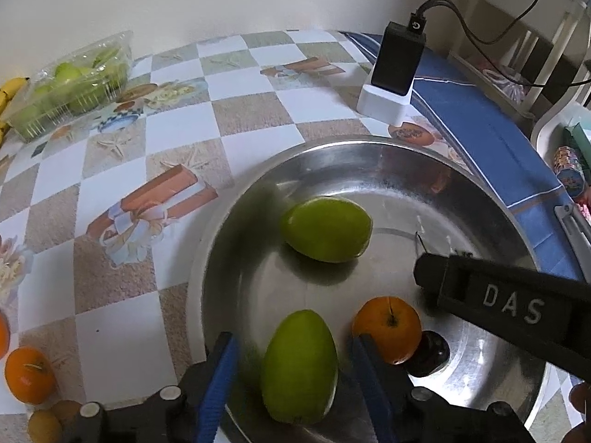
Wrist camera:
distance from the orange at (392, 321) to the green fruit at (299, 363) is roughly 5.0 centimeters
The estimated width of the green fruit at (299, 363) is 3.4 centimeters.
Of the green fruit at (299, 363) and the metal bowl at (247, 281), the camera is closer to the green fruit.
